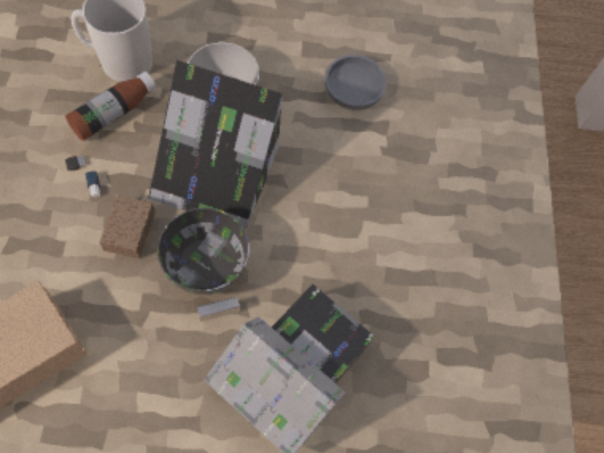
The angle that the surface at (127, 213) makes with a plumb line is 90°.
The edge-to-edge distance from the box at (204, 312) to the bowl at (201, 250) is 1.1 cm.
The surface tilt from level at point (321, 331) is 0°.
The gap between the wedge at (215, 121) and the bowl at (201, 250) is 2.3 cm.
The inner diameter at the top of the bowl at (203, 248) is 11.7 cm.
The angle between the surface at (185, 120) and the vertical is 46°.
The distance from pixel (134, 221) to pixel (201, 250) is 9.8 cm.
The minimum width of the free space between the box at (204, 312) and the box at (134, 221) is 11.3 cm.
